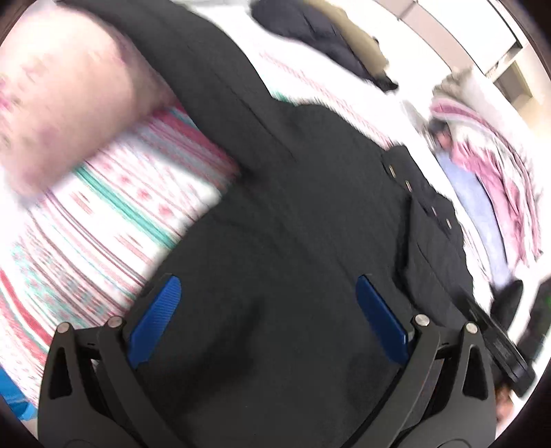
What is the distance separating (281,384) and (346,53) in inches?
31.11

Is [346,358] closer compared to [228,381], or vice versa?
[228,381]

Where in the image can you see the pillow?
[69, 100]

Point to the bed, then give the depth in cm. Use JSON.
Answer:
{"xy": [114, 214], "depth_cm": 16.4}

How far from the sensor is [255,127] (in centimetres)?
18.0

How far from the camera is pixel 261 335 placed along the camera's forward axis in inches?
5.89

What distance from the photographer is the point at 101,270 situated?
145 mm

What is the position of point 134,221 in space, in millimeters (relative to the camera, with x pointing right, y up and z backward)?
(-125, -3, -172)

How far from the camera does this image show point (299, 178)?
21.7cm

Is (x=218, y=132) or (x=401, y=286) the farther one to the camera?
(x=401, y=286)

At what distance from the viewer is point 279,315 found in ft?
0.530

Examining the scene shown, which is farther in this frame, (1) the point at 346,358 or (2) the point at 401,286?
(2) the point at 401,286

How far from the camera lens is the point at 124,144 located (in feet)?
0.579

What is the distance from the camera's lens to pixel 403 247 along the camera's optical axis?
0.262 meters

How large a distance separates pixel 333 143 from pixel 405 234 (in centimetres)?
17.7

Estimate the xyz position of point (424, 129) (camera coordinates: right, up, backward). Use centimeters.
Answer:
(60.1, 33.8, -58.6)

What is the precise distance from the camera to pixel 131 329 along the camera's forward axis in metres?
0.061

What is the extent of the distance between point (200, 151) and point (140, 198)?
8.1 centimetres

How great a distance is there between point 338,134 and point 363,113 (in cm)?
22.7
